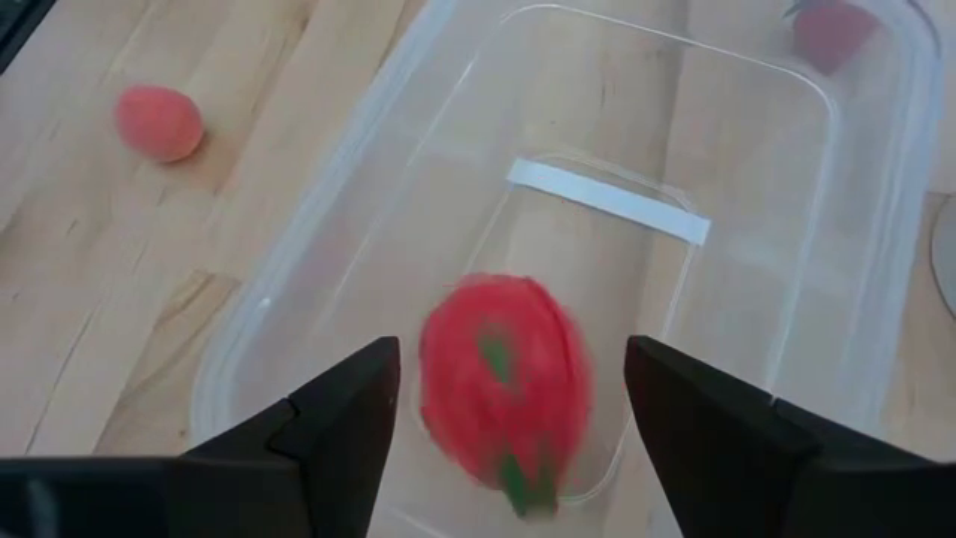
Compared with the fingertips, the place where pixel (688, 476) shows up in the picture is lower.
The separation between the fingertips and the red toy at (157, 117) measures 19.4 cm.
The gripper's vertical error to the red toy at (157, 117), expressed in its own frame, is 4.6 cm up.
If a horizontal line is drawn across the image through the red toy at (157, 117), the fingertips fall below it.
